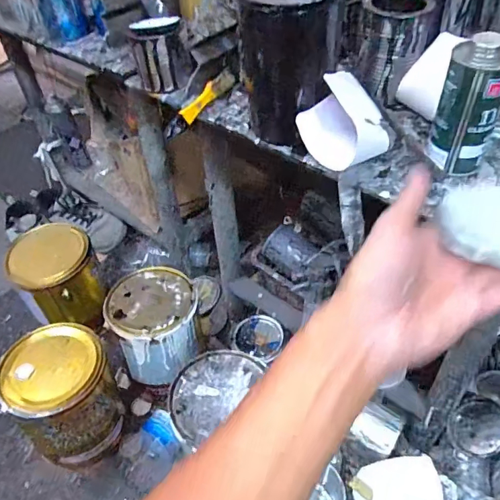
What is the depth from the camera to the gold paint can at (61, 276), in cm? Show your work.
Edges: (55, 223), (55, 323)
Real size across the view ≈ 20.8 cm
Apparent size = 323 − 223 = 100 px
Focal length ≈ 450 px
Distance = focal length × real size ÷ apparent size = 450 × 20.8 ÷ 100 = 93.6 cm
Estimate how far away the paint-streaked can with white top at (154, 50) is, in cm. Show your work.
Edges: (156, 17), (156, 93)
Real size across the view ≈ 9.9 cm
Apparent size = 93 − 17 = 76 px
Distance = focal length × real size ÷ apparent size = 450 × 9.9 ÷ 76 = 58.6 cm
